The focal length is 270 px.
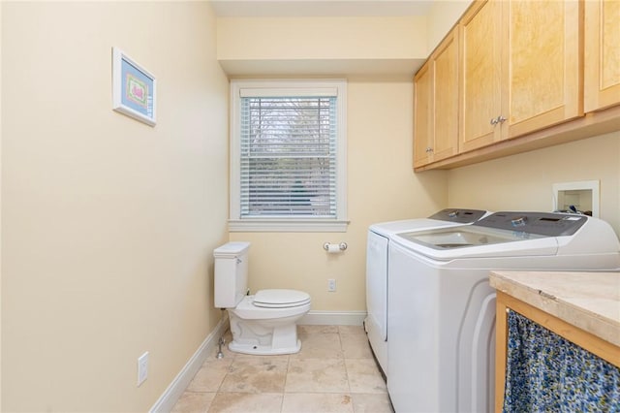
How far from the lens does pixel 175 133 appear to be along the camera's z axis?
5.06 feet

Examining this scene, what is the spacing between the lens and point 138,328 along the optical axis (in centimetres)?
120

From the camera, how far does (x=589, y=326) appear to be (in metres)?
0.58

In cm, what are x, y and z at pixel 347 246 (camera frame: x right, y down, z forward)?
(34, 36, 248)

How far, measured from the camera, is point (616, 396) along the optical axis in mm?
558

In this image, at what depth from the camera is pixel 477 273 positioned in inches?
38.9

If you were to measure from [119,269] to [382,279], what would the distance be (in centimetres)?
134

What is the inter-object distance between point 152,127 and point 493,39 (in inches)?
68.2

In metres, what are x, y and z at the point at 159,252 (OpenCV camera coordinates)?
(-0.75, 0.23, 1.36)

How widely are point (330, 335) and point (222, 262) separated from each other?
3.64 feet

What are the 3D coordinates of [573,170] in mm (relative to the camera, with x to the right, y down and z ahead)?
(1256, -173, 1304)

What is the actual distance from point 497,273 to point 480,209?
1.28m

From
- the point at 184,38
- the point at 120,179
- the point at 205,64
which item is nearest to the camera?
the point at 120,179

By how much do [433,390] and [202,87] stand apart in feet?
7.05

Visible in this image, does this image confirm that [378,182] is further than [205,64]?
Yes

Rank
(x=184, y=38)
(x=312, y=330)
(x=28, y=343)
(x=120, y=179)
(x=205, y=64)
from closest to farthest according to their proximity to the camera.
1. (x=28, y=343)
2. (x=120, y=179)
3. (x=184, y=38)
4. (x=205, y=64)
5. (x=312, y=330)

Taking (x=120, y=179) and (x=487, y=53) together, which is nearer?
(x=120, y=179)

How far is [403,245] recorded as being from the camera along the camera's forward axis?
130 cm

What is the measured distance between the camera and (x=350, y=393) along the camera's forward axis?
161 centimetres

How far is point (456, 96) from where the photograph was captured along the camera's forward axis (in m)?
1.71

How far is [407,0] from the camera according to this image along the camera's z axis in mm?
1991

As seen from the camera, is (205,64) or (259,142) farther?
(259,142)

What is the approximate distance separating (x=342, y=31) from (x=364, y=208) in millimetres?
1463
